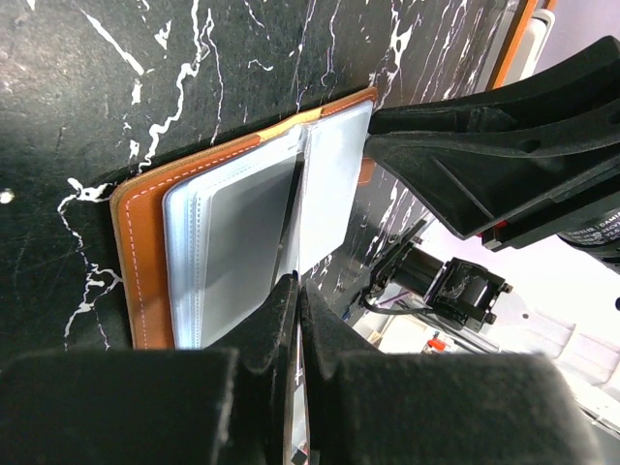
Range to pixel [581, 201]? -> Approximately 18.0 centimetres.
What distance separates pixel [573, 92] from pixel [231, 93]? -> Approximately 17.0 centimetres.
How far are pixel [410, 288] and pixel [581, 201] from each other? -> Approximately 37.6 centimetres.
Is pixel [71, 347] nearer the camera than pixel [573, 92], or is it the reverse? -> Pixel [71, 347].
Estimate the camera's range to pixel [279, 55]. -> Approximately 13.2 centimetres.
